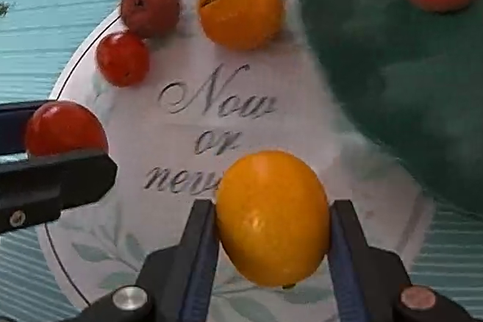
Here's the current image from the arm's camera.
> Would turning the camera left reduce the error in centring the dark red fruit at (151, 7)?
yes
> With the camera turned upside down around its lens axis, which side of the yellow-orange fruit at (272, 217) would the small tomato at (123, 59) be on, left or right?
right
> Which of the dark red fruit at (151, 7) or the yellow-orange fruit at (272, 217) would a right-to-left scan of the image pass over first?
the yellow-orange fruit
> Suppose the image were accidentally flipped top-to-bottom. On which side of centre would the small tomato at (123, 59) then be, left or right?
left
> Suppose someone insists the small tomato at (123, 59) is not closer to the camera than the yellow-orange fruit at (272, 217). Are they wrong or right?
right
> With fake shallow focus locked on the nearest part of the scene, which of the small tomato at (123, 59) or the yellow-orange fruit at (272, 217) would look softer?
the small tomato
